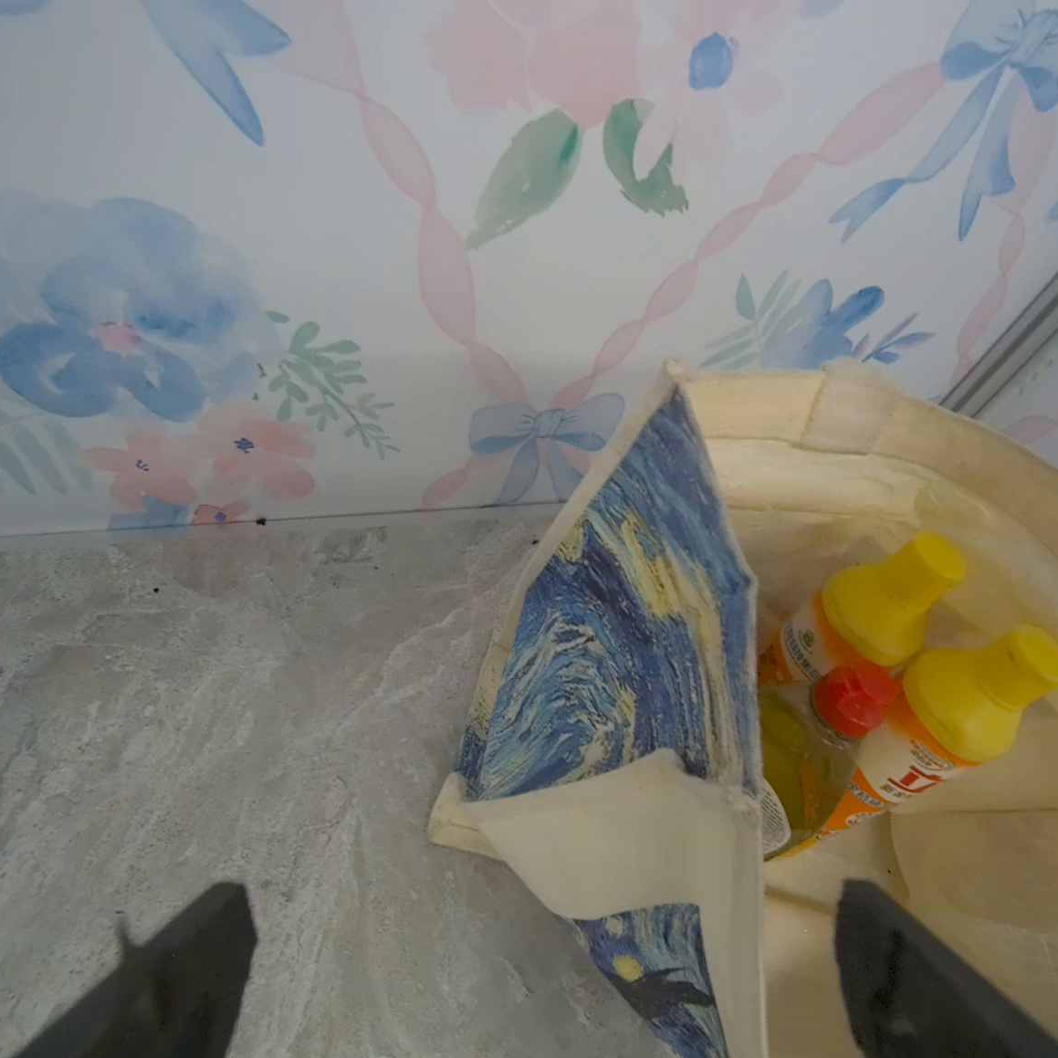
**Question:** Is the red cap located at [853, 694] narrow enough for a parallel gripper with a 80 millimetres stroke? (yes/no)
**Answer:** Yes.

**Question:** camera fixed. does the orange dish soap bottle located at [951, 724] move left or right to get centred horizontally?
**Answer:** Left.

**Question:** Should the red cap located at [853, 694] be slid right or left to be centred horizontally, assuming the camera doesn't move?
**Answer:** Left.

